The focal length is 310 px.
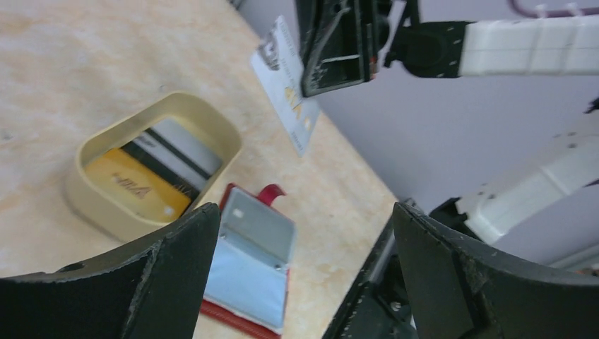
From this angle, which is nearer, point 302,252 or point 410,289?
point 410,289

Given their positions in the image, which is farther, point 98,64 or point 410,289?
point 98,64

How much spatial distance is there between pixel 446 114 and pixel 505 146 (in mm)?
141

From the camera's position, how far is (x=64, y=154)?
260 mm

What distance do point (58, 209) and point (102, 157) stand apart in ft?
0.178

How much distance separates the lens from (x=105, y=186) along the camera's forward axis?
0.251m

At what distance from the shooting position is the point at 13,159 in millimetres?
230

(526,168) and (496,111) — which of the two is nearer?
(526,168)

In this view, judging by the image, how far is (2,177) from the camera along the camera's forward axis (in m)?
0.219

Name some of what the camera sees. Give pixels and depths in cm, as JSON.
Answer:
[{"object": "striped card", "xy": [176, 152], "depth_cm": 33.9}, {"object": "white card", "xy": [286, 78], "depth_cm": 20.5}, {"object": "yellow card", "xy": [134, 187], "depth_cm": 26.8}, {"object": "tan dish", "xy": [92, 208], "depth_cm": 22.4}]

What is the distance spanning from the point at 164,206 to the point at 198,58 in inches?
12.73

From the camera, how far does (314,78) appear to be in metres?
0.231

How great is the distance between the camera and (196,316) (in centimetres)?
11.7

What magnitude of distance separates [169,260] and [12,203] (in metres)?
0.204

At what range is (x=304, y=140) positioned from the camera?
0.233m

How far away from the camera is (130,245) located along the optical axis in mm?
93

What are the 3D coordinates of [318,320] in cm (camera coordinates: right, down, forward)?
(1.5, 16.7, 33.6)

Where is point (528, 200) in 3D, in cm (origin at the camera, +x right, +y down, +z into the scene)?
(27.8, 3.8, 37.4)
